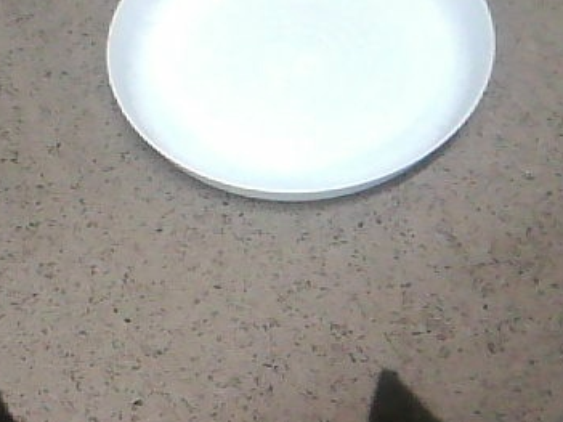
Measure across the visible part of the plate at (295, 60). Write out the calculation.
Real size ≈ 18.2 cm
Edge pixels: (108, 60), (493, 60)
Size in the image = 493 - 108 = 385 px
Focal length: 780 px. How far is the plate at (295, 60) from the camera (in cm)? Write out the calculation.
Depth = focal length * real size / size in the image = 780 * 18.2 / 385 = 36.9 cm
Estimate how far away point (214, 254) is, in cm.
34.3
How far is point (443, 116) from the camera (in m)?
0.358
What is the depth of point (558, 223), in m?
0.332
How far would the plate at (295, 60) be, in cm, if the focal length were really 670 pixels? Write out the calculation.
Depth = focal length * real size / size in the image = 670 * 18.2 / 385 = 31.7 cm
